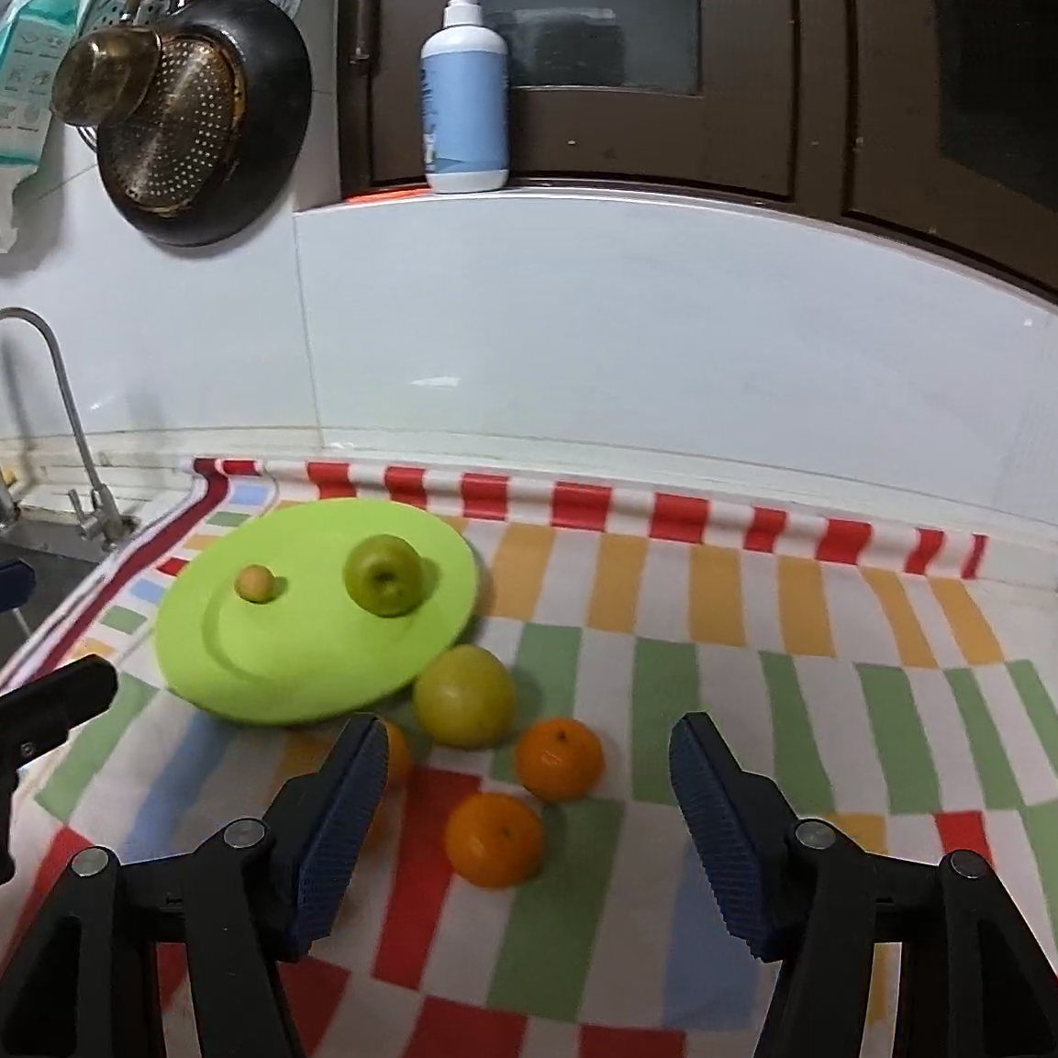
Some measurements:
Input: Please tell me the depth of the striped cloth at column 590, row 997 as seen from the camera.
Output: ~174 mm.
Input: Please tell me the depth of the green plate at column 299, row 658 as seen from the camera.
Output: ~316 mm.
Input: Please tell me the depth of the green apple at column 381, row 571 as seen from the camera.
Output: ~325 mm.
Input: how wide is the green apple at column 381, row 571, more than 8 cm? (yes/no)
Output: No.
